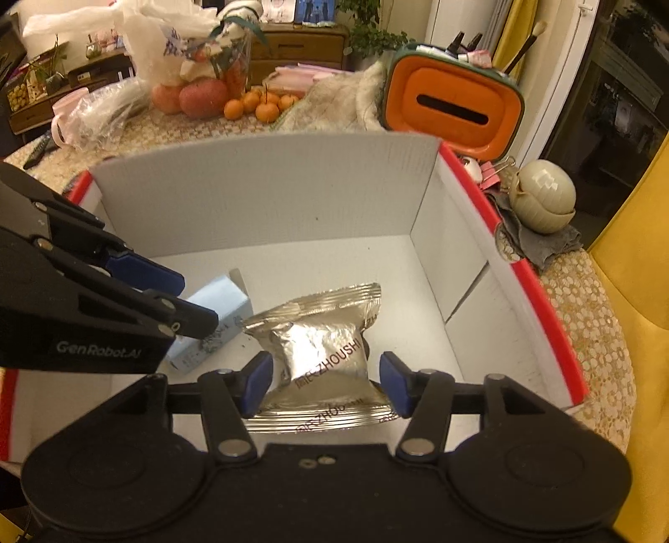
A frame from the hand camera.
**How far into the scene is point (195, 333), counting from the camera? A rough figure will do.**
approx. 15 centimetres

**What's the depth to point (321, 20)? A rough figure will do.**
approx. 123 centimetres

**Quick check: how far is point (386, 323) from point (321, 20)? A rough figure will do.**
approx. 178 centimetres

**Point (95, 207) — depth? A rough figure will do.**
approx. 18 centimetres

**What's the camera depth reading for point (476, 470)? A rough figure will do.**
approx. 5 centimetres

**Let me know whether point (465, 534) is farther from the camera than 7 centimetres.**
no

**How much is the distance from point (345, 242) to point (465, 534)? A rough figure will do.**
approx. 26 centimetres

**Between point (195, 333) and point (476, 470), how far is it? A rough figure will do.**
approx. 14 centimetres

